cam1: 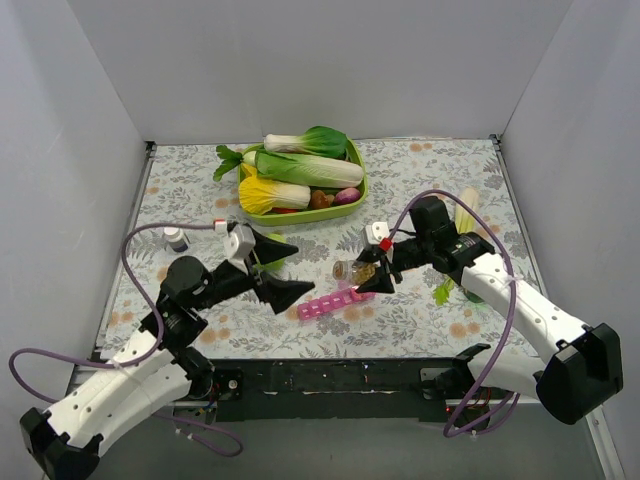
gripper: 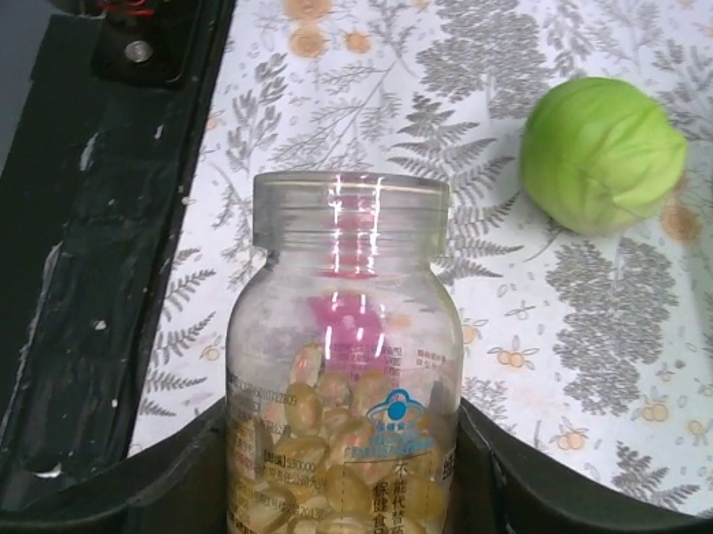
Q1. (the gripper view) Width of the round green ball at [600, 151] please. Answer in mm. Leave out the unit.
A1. 93

